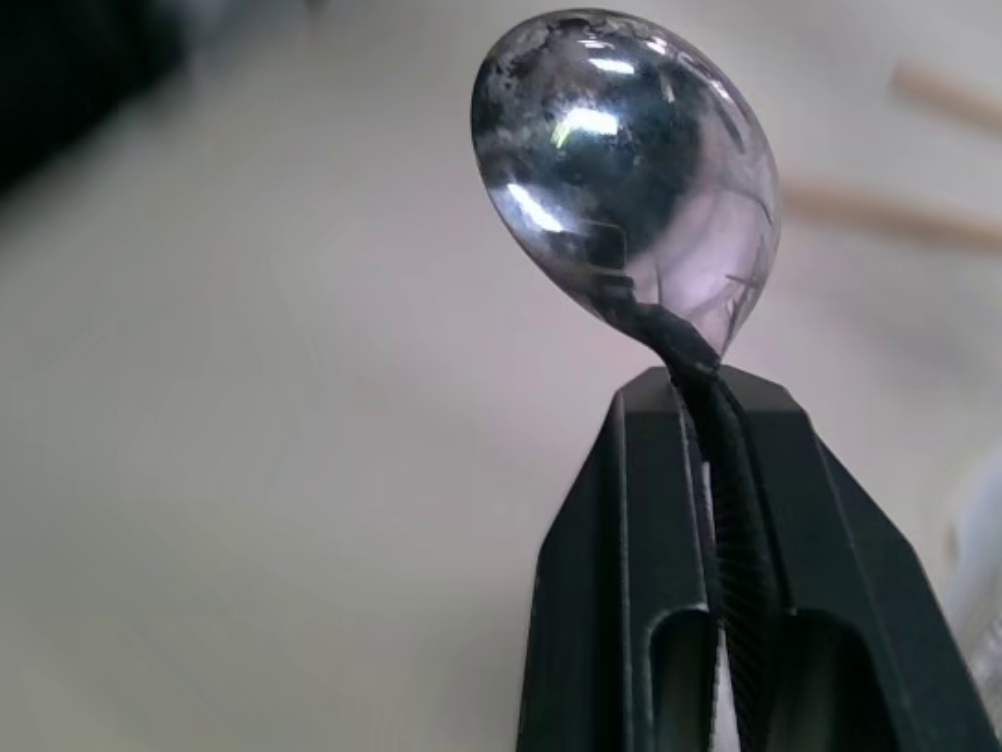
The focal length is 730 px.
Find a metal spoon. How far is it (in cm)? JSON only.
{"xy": [629, 170], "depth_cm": 9.7}
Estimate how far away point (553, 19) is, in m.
0.10
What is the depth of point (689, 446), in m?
0.07
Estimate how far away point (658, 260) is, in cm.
9.7
